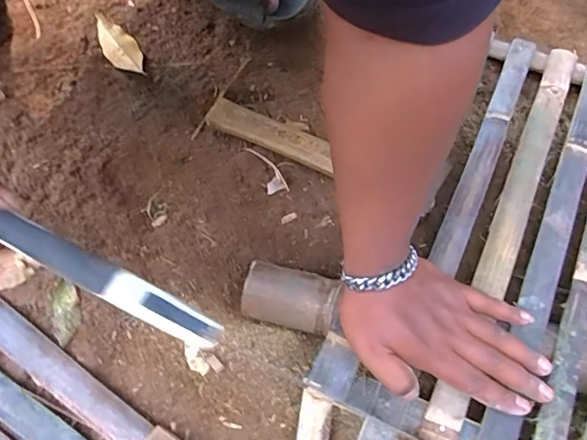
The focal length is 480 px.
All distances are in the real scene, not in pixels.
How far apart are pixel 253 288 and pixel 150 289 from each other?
0.12 m

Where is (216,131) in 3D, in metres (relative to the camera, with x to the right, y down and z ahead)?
(-0.087, -0.101, 0.566)

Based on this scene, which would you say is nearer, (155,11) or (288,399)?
(288,399)

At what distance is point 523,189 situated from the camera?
0.45m

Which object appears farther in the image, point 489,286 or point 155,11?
point 155,11

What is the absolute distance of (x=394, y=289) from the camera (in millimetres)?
370

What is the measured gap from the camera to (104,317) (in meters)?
0.50

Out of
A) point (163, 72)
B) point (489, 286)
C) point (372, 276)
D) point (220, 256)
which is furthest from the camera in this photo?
point (163, 72)

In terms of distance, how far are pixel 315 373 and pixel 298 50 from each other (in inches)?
15.74

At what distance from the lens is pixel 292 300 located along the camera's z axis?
0.43 meters

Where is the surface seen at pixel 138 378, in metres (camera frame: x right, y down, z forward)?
(-0.148, 0.155, 0.473)

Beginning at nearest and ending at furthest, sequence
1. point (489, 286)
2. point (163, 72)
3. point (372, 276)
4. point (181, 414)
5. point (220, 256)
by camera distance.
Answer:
1. point (372, 276)
2. point (489, 286)
3. point (181, 414)
4. point (220, 256)
5. point (163, 72)

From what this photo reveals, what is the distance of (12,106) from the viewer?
1.975ft

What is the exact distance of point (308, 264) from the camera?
50.3 cm

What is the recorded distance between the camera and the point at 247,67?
59.9cm

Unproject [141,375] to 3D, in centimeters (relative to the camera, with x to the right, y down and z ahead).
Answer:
(-14.6, 15.2, 47.4)

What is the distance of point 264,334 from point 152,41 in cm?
40.5

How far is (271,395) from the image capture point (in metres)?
0.45

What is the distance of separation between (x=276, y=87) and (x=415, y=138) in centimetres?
34.8

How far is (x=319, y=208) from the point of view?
0.53 metres

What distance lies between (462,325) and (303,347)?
159 mm

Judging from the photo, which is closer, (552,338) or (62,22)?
(552,338)

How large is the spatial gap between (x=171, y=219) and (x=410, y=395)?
308 mm
